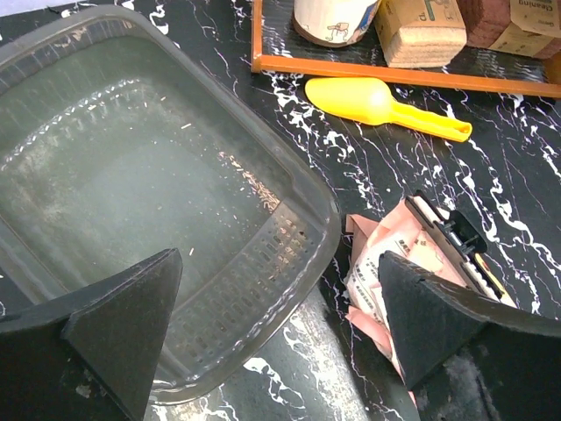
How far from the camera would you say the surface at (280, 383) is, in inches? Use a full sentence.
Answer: The surface at (280, 383) appears at a camera distance of 14.1 in.
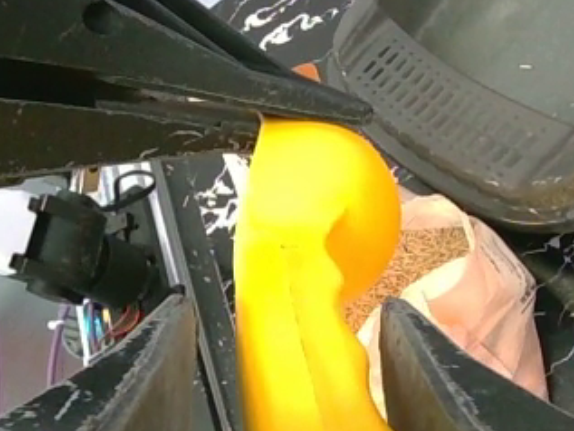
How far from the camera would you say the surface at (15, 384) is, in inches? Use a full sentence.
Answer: The surface at (15, 384) appears at a camera distance of 28.9 in.
